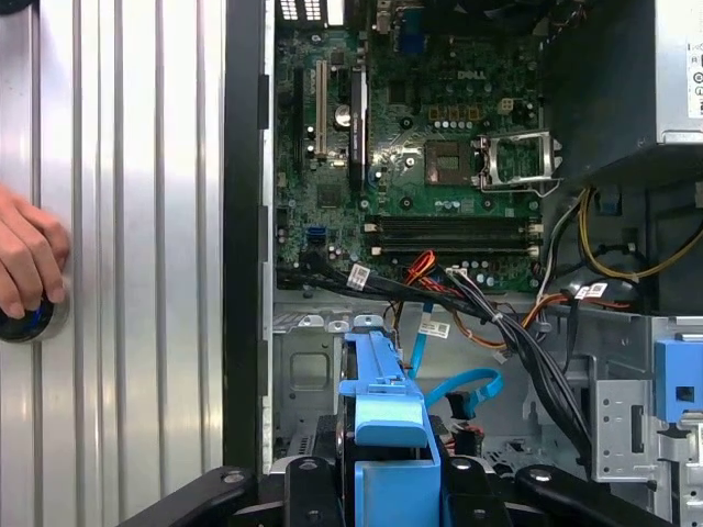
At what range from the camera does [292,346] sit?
41.0 cm

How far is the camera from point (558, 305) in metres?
0.361

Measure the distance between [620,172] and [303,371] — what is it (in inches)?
12.37

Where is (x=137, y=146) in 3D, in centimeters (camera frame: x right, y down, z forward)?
(-20.3, -11.7, 41.6)

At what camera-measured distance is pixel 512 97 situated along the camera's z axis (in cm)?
40.4

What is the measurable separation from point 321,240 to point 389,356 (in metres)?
0.237

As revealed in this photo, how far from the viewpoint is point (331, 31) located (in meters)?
0.405

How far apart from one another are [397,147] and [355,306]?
0.499ft

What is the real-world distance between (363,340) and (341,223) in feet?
0.700

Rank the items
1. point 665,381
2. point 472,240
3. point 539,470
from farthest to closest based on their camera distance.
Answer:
point 472,240, point 665,381, point 539,470

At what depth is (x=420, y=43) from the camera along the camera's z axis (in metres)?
0.396

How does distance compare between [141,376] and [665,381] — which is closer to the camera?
[665,381]

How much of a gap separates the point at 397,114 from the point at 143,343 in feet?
1.055

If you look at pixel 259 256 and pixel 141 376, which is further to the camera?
pixel 141 376

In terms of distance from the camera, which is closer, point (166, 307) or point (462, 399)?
point (462, 399)

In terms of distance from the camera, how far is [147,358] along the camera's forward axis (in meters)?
0.413

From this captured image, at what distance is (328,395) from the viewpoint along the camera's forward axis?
409 mm

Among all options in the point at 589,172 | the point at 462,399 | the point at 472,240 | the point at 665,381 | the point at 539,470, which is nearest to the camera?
the point at 539,470

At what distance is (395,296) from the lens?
1.097 feet

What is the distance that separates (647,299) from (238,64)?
0.353 metres

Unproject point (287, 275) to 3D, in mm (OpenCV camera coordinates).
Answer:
(-53, 6, 373)

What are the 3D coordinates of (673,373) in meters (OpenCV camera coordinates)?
(0.186, 0.060, 0.247)

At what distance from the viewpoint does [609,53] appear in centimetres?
31.1
